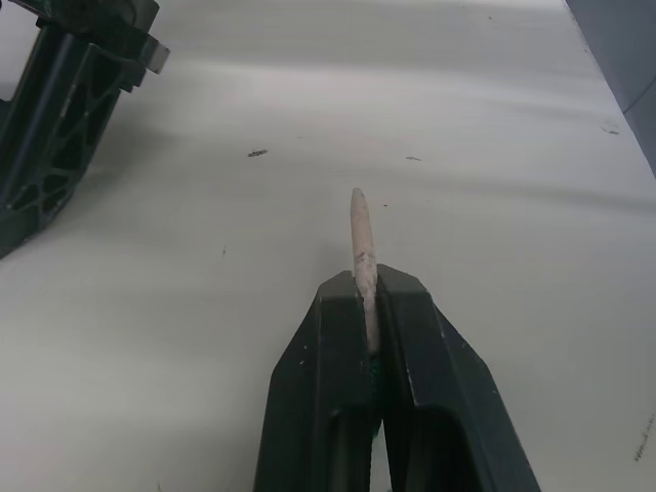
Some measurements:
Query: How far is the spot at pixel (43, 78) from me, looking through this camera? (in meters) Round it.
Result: ~0.11 meters
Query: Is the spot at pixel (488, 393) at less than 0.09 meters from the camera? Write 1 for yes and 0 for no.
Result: 1
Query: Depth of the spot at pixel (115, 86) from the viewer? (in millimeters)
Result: ~123 millimeters
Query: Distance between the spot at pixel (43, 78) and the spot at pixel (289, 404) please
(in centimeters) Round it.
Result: ~11 centimeters
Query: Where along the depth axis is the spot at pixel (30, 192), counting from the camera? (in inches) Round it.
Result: ~4 inches
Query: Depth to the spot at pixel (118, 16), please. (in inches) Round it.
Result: ~4 inches
